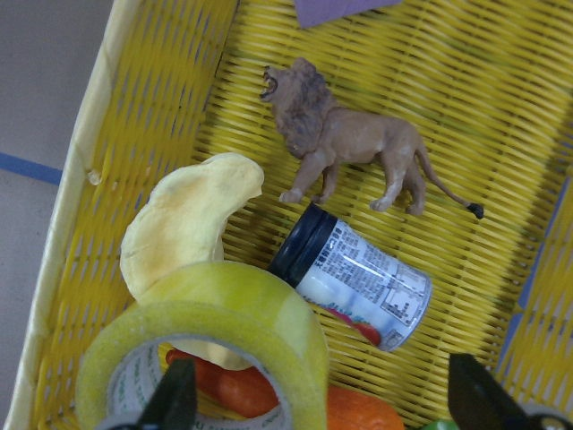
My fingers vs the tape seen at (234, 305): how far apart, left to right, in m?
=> Something like 0.034m to the left.
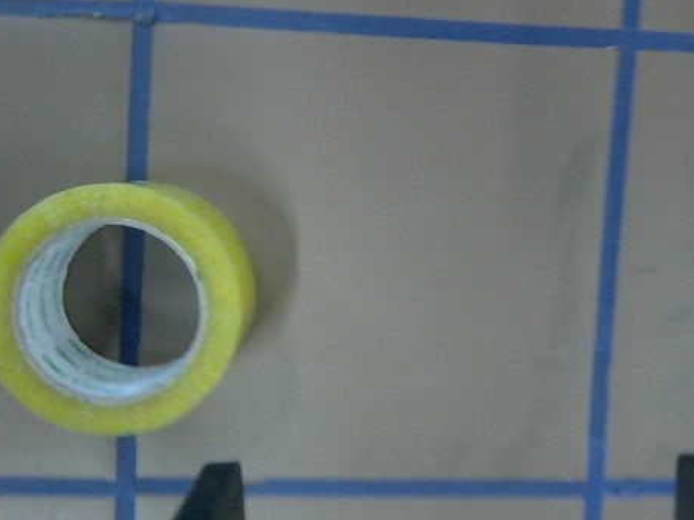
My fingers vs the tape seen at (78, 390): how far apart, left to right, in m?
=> Something like 0.156m to the left.
